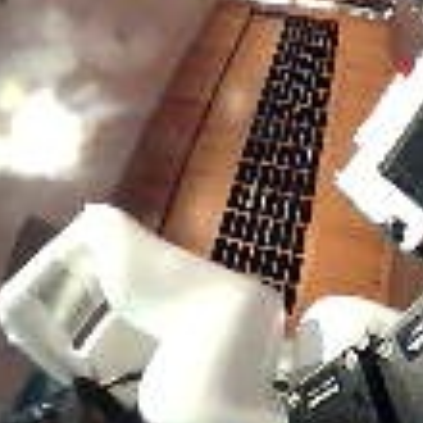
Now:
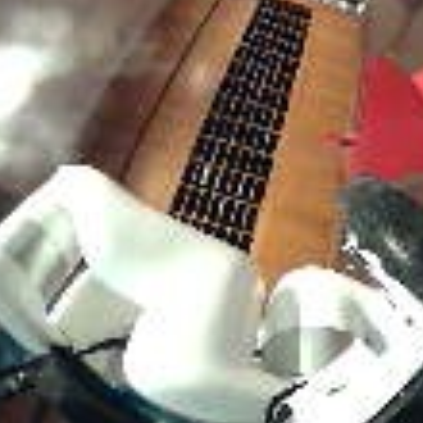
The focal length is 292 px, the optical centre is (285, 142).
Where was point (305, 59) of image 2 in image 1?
[338, 72]
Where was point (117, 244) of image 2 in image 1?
[136, 277]
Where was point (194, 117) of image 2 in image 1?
[234, 142]
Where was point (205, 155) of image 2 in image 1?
[248, 179]
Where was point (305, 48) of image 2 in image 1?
[336, 61]
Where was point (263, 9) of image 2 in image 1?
[290, 29]
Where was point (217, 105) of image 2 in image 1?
[255, 128]
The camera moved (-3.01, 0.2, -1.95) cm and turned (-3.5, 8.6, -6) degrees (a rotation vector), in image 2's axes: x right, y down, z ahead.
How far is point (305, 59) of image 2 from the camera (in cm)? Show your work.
Same point in image 1: (338, 72)
Lens distortion: small
Without the rotation = (338, 72) rotated by (3.5, -8.6, 6) degrees = (302, 58)
Parallax in x = 302 - 305 = -3 px, too small to triangulate
Estimated depth ≈ 395.1 cm
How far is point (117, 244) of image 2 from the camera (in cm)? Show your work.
Same point in image 1: (136, 277)
Lens distortion: too large to triangulate
Estimated depth ≈ 21.6 cm
